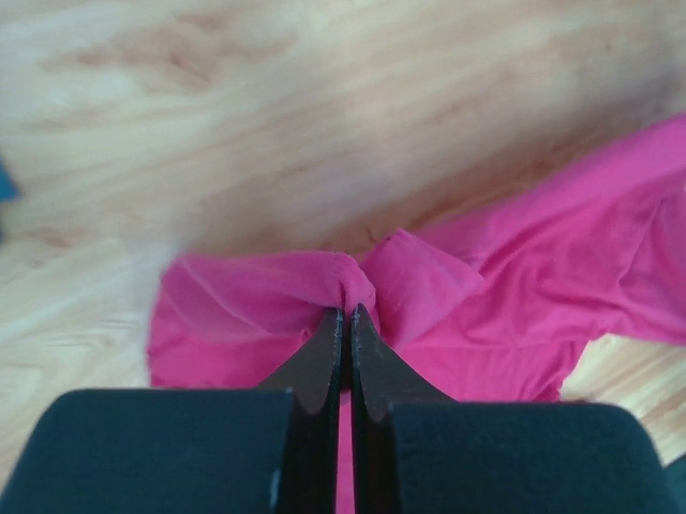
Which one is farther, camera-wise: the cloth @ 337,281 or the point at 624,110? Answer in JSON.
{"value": "point at 624,110"}

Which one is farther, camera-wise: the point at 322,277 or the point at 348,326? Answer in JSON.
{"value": "point at 322,277"}

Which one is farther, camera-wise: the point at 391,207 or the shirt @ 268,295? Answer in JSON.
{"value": "point at 391,207"}

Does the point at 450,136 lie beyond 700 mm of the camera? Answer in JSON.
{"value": false}

